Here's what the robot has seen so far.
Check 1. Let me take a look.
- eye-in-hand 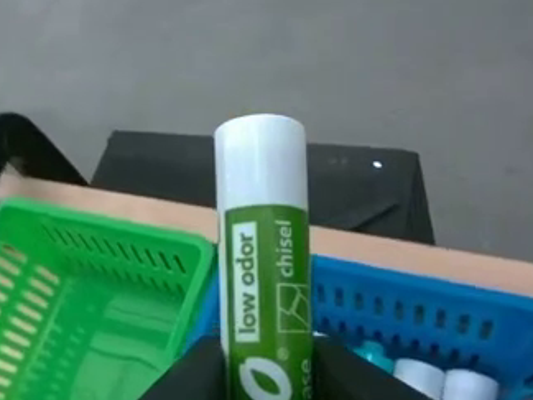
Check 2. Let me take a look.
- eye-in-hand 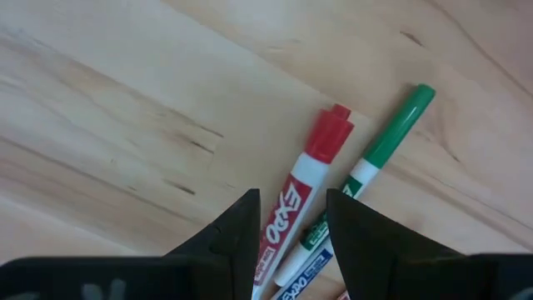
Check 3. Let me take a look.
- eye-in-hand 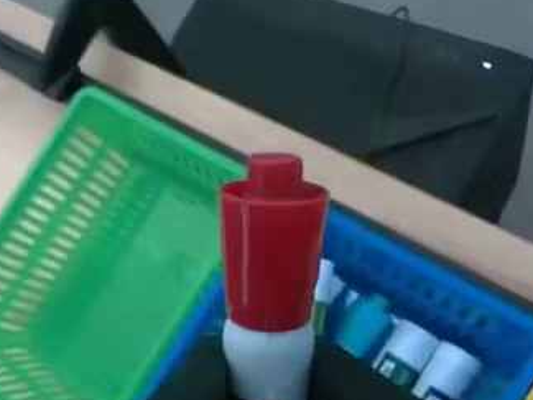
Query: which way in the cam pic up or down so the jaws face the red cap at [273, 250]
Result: up
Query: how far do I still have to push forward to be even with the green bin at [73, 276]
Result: 18.6 cm
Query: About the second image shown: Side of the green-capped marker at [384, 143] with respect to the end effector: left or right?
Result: right
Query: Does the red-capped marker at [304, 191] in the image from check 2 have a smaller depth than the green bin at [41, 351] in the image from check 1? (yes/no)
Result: yes
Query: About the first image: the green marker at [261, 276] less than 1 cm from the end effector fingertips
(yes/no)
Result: no
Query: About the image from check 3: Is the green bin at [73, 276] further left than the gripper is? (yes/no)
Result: yes
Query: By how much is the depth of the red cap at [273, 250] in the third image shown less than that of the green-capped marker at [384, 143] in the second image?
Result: 5.7 cm
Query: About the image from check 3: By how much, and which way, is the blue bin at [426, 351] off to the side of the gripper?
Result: right by 7.7 cm
